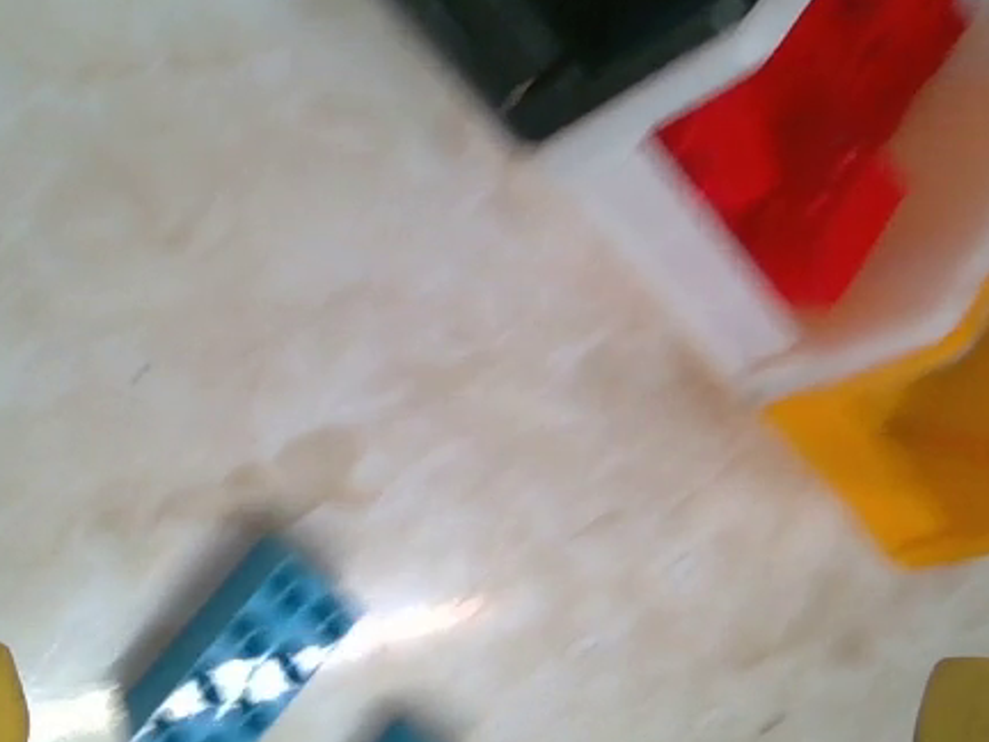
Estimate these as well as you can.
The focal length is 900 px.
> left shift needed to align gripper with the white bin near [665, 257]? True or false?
false
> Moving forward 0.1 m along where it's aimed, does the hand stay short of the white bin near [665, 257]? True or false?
true
